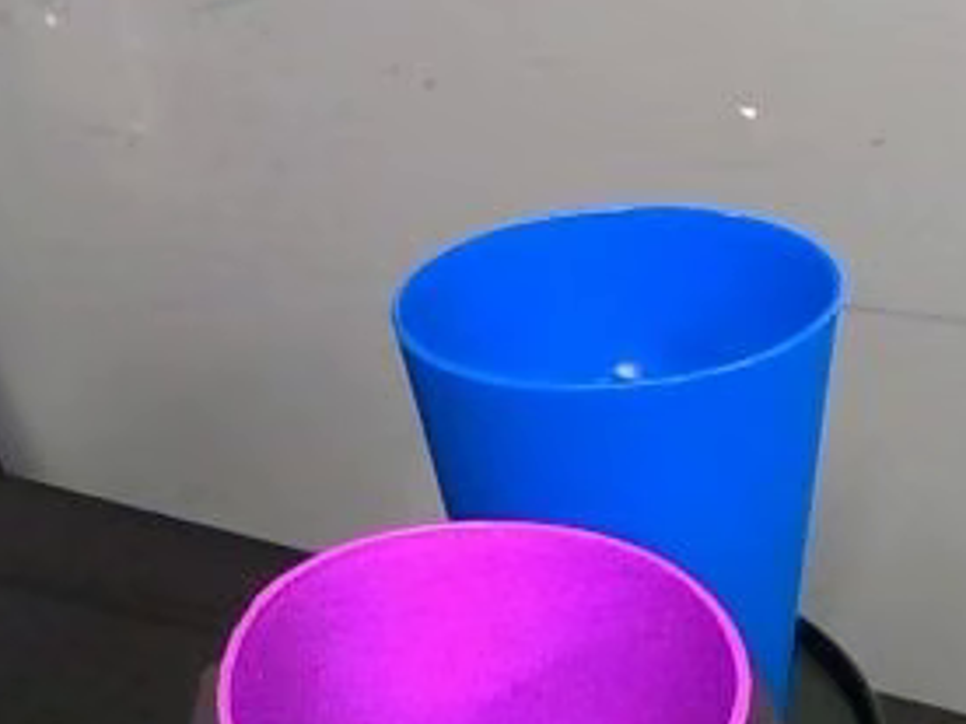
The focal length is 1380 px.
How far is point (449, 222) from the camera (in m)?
0.704
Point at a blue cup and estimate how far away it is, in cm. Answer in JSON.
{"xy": [656, 417], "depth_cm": 17.9}
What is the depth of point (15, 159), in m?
0.864
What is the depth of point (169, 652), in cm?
40.9
